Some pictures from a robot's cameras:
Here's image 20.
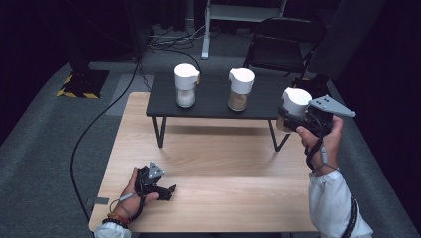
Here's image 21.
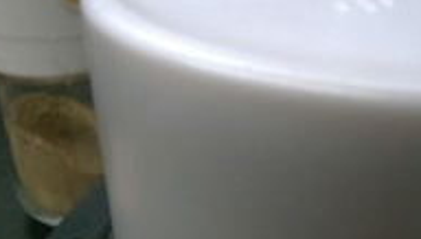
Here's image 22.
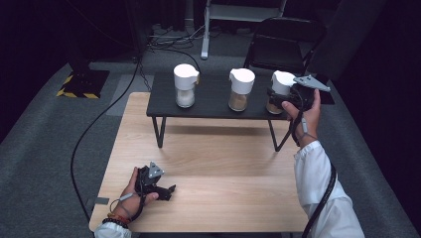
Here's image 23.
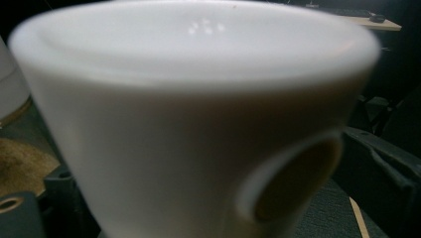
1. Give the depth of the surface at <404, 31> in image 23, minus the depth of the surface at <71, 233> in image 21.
146.5 cm
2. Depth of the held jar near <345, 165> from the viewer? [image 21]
4.0 cm
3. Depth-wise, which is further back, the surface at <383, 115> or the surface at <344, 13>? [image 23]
The surface at <344, 13>
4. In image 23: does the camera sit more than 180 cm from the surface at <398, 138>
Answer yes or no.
No
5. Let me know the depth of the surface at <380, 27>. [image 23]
136.1 cm
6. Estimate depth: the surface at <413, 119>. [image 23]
95.8 cm
